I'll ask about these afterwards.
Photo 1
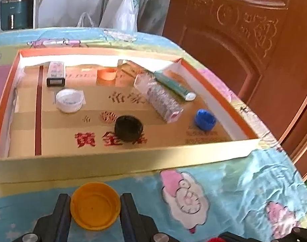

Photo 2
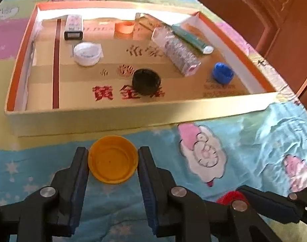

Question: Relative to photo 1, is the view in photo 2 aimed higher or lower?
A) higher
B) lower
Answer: B)

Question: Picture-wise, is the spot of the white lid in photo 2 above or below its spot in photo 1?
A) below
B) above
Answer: B)

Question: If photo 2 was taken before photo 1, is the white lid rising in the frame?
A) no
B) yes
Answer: A)

